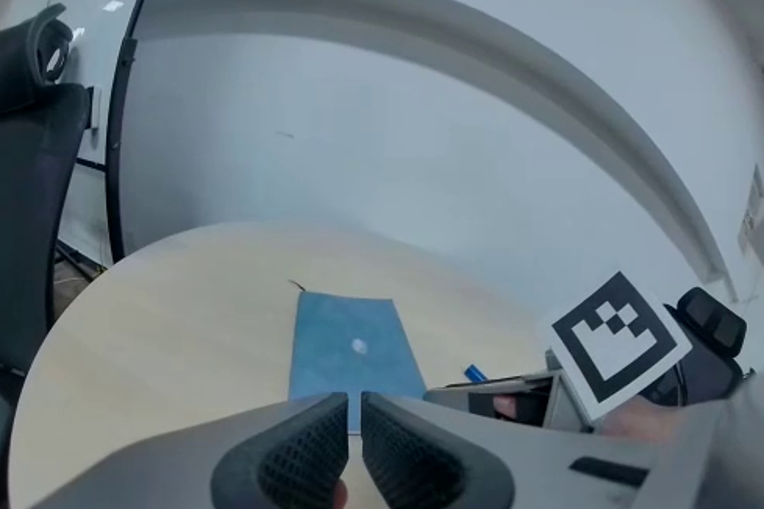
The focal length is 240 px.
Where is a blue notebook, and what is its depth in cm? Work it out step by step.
Position in the image: (350, 345)
Opposite edges: (293, 358), (418, 370)
Size in pixels = √((418 - 293)² + (370 - 358)²) = 126 px
Physical size ≈ 14.8 cm
Distance = focal length · physical size / size in pixels = 240 · 14.8 / 126 = 28.2 cm
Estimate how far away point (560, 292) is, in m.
0.834
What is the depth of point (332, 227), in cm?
74.6
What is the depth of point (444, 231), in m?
0.804
